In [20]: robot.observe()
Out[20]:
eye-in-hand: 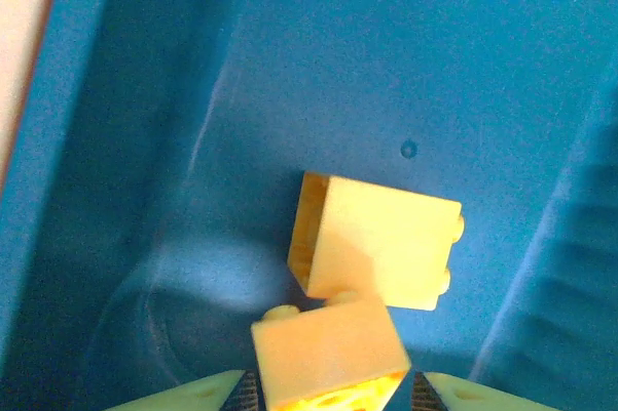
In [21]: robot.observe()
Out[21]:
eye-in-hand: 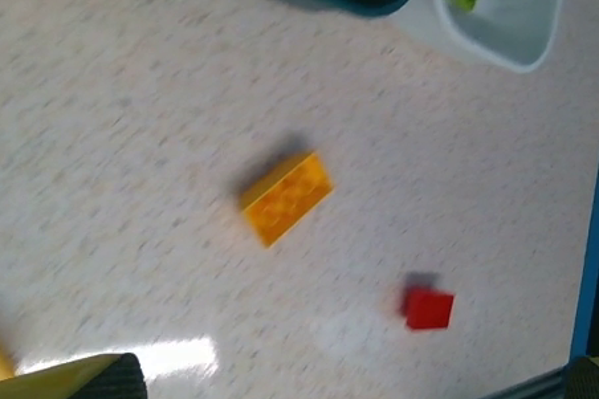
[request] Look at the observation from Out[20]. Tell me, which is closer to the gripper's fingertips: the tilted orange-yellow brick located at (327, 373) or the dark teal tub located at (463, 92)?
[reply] The tilted orange-yellow brick.
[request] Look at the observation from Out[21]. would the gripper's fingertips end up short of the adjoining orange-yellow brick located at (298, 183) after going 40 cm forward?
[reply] No.
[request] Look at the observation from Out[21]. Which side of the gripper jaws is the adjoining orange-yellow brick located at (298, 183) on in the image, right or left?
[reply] Left.
